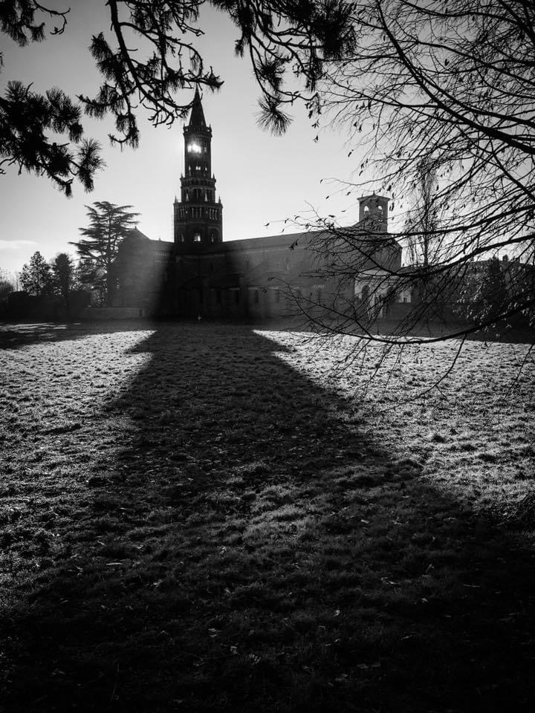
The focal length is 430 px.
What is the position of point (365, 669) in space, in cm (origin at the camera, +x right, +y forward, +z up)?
(76, 334, -244)

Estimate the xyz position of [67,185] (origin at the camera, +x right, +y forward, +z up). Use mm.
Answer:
(-2881, 6160, 2464)

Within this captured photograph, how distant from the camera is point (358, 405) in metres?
11.1

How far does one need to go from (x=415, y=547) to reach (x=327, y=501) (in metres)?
1.54

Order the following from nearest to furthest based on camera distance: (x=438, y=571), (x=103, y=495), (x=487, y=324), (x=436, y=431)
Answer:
(x=487, y=324) → (x=438, y=571) → (x=103, y=495) → (x=436, y=431)

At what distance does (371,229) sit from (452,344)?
18282mm

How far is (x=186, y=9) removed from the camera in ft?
18.0

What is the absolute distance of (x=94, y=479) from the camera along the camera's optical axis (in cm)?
695

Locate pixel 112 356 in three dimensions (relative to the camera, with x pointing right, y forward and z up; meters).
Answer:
(-6.44, 17.80, -0.02)

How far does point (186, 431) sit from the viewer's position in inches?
367

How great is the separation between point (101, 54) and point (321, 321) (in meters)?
4.90

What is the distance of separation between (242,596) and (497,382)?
37.6 feet

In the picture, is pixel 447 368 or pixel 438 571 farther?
pixel 447 368

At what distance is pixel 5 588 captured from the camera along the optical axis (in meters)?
4.34

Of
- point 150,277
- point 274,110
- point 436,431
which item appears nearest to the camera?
point 274,110

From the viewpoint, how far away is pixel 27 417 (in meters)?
10.1

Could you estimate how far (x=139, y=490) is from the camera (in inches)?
262

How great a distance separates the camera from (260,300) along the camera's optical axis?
4269 centimetres

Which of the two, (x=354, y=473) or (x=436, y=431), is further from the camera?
(x=436, y=431)

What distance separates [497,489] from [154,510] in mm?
5069

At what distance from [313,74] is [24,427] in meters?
8.80

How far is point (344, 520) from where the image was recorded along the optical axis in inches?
226

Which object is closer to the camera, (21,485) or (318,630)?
(318,630)
